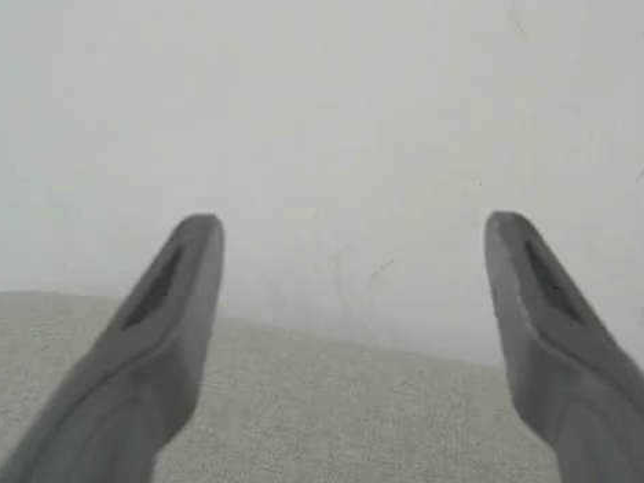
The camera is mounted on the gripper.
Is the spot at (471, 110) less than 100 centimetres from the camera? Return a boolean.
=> True
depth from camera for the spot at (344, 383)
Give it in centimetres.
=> 43.9
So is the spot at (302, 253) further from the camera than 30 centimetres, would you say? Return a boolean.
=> True
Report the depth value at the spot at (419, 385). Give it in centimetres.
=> 43.9
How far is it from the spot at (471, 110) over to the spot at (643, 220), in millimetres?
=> 163
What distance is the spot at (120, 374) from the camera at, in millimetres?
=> 79
